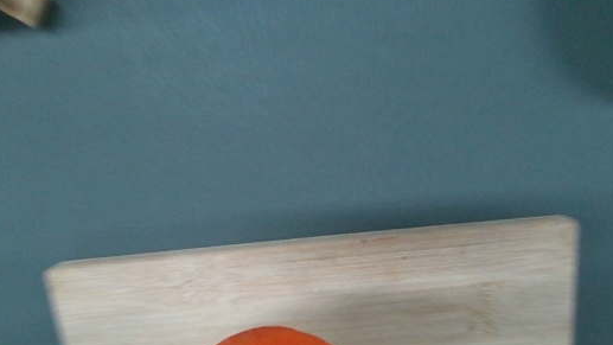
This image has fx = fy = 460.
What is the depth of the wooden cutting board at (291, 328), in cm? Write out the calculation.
True size ≈ 33.5 cm
Edge pixels: (56, 318), (571, 341)
Size in the image = √((571 - 56)² + (341 - 318)²) = 516 px
Distance from the camera = focal length · true size / size in the image = 460 · 33.5 / 516 = 29.9 cm
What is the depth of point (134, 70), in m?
0.272
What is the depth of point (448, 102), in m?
0.272
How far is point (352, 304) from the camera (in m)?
0.291
